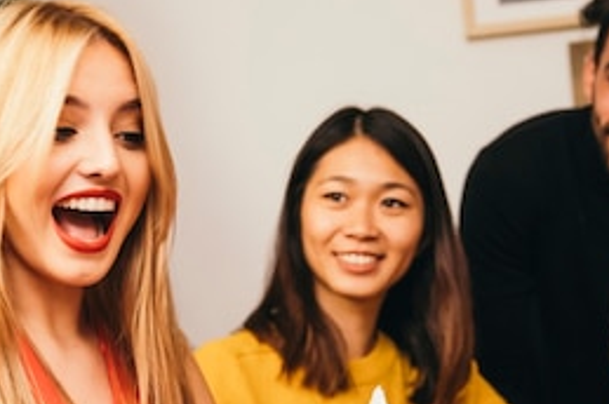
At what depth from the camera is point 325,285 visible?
96.2 inches

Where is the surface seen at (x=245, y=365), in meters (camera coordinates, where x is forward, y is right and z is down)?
(2.33, -0.09, 0.26)

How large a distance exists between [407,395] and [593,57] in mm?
1009

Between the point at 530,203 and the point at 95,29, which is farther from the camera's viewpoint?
the point at 530,203

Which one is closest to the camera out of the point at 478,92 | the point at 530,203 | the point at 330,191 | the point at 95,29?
the point at 95,29

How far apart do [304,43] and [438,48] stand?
32cm

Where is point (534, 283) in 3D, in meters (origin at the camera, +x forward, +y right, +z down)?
(2.97, 0.46, 0.16)

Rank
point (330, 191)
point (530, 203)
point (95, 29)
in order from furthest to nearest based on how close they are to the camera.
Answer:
point (530, 203) > point (330, 191) > point (95, 29)

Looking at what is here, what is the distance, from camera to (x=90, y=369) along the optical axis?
61.3 inches

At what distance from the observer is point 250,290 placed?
11.7 feet

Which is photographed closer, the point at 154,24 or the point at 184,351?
the point at 184,351

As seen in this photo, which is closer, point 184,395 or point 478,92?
point 184,395

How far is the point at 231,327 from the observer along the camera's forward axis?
11.7ft

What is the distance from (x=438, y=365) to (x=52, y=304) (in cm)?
99

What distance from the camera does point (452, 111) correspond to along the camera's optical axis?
353 centimetres

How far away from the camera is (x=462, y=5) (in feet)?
11.7

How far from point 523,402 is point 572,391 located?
132mm

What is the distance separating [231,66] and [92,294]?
202 cm

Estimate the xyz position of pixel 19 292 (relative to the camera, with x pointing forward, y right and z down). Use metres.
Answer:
(1.54, -0.30, 0.10)

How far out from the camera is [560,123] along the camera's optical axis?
3.10 m

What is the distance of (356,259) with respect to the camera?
7.80 feet

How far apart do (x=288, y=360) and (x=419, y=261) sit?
1.03 ft

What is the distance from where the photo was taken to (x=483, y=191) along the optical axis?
3.02 m
